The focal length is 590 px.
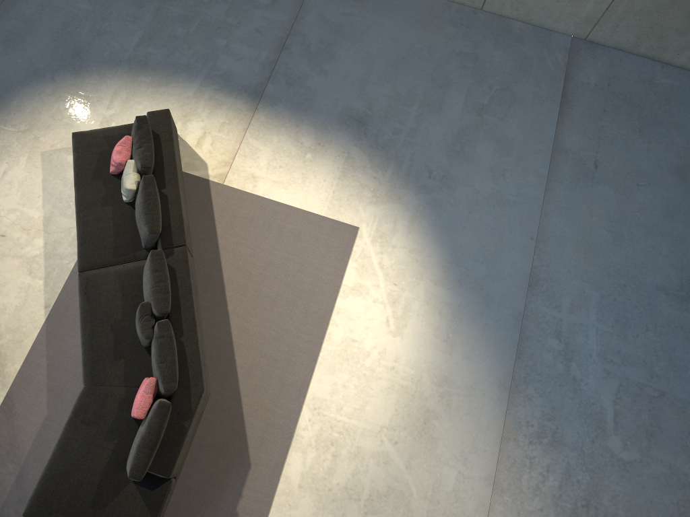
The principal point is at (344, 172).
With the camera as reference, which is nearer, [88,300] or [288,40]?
[88,300]

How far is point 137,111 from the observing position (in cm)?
681

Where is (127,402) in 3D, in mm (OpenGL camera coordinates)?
(-1893, -2005, -5134)

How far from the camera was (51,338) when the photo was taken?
5.71 meters

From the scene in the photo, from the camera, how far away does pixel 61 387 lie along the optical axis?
553 cm

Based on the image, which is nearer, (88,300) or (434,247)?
(88,300)

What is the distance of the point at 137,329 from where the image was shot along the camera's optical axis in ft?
17.1

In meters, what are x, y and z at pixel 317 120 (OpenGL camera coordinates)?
(-0.33, 0.61, -6.94)

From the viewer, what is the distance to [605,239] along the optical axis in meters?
6.57

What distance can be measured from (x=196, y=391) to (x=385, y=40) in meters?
4.65

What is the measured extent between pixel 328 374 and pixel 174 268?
1801 mm

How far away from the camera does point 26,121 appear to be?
666 cm

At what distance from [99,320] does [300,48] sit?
3882mm

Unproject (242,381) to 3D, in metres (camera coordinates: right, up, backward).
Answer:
(-0.98, -2.01, -5.67)

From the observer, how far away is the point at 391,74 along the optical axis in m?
7.28

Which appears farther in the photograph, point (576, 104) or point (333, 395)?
point (576, 104)

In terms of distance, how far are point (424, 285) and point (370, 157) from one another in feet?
5.16

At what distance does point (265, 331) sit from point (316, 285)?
0.69m

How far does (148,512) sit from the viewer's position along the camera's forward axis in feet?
15.8

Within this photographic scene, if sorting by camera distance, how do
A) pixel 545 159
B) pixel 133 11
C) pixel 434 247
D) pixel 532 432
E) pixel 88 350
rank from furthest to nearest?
pixel 133 11
pixel 545 159
pixel 434 247
pixel 532 432
pixel 88 350

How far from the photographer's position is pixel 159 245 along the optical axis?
568 centimetres

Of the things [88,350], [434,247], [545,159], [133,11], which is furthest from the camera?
[133,11]

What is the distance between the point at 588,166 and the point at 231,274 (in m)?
4.27
